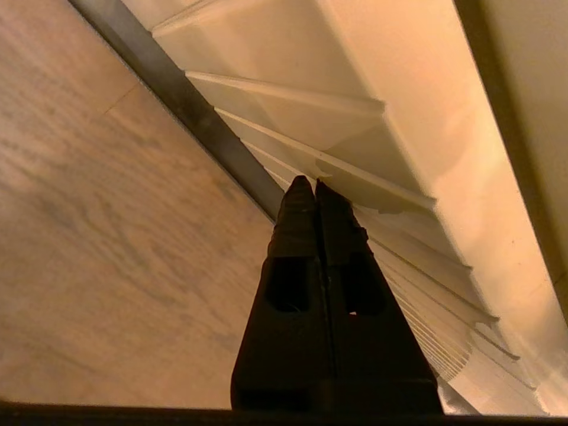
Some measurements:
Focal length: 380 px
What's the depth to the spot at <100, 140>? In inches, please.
Approximately 16.5 inches.
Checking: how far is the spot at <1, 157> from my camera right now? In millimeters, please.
The camera is 383 millimeters from the spot at <1, 157>.
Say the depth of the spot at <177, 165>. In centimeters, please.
I'd say 46.5 centimeters.
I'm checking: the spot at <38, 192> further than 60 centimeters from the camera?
no
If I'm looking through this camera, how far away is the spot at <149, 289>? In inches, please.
Roughly 19.7 inches from the viewpoint.
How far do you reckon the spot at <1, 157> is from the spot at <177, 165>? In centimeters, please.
The distance is about 17.9 centimeters.
